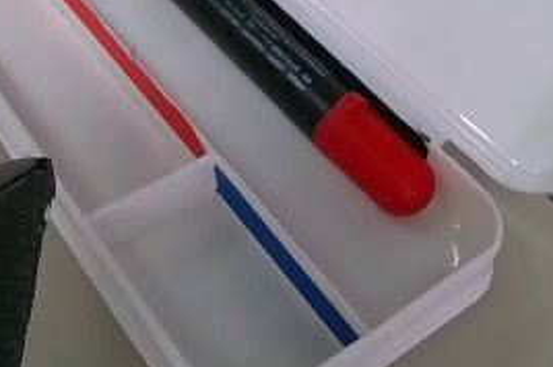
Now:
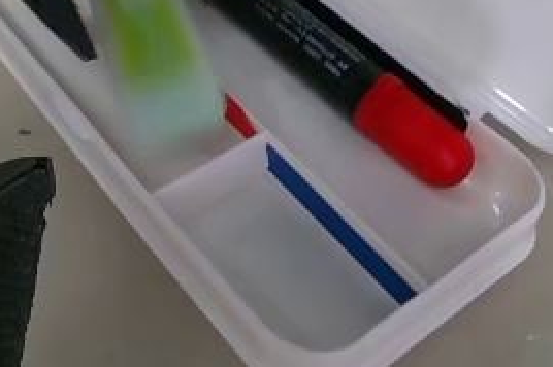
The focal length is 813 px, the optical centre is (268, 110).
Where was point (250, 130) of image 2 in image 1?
[200, 149]
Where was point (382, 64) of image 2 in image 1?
[345, 82]
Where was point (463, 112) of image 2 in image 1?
[423, 138]
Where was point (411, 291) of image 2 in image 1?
[354, 334]
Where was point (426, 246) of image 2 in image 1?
[372, 284]
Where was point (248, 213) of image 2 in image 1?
[193, 237]
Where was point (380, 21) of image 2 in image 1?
[345, 35]
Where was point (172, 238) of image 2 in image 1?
[104, 266]
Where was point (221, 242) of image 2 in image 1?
[162, 268]
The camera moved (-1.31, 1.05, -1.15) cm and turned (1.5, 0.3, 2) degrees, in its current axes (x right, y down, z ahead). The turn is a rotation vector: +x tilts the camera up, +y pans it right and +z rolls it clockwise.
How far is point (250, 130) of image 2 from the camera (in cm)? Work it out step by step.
Same point in image 1: (200, 149)
Lens distortion: small
Corrected for the turn = (200, 149) rotated by (-1.5, -0.3, -2) degrees = (197, 173)
Disparity in x = 197 − 250 = -53 px
Pixels from centre = 197 − 268 = -71 px
Depth = (focal length × move right − pixels from centre × move ahead) / disparity = (813 × (-1.31) − (-71) × (-1.15)) / (-53) = (-1065.03 − 81.65) / (-53) = -1146.68 / (-53) = 21.6 cm
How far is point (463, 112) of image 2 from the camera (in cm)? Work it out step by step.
Same point in image 1: (423, 138)
Lens distortion: small
Corrected for the turn = (423, 138) rotated by (-1.5, -0.3, -2) degrees = (420, 154)
Disparity in x = 420 − 463 = -43 px
Pixels from centre = 420 − 268 = 152 px
Depth = (focal length × move right − pixels from centre × move ahead) / disparity = (813 × (-1.31) − 152 × (-1.15)) / (-43) = (-1065.03 − (-174.8)) / (-43) = -890.23 / (-43) = 20.7 cm
